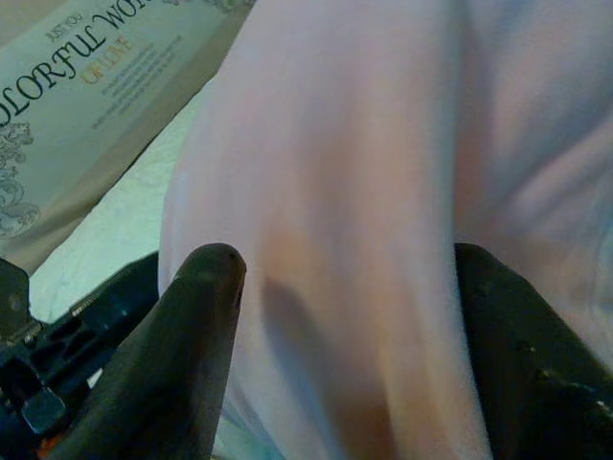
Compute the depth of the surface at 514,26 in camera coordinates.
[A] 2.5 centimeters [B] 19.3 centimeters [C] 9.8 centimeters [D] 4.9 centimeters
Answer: [C] 9.8 centimeters
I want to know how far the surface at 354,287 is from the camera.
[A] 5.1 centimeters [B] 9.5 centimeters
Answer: [B] 9.5 centimeters
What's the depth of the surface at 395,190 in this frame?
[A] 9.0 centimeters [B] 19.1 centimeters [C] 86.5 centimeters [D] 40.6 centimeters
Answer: [A] 9.0 centimeters
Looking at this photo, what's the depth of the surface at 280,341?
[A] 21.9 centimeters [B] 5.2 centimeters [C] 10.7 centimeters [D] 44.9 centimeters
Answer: [C] 10.7 centimeters
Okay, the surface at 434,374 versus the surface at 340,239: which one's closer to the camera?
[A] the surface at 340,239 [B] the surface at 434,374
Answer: [B] the surface at 434,374
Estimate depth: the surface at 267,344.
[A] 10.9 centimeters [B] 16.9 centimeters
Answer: [A] 10.9 centimeters
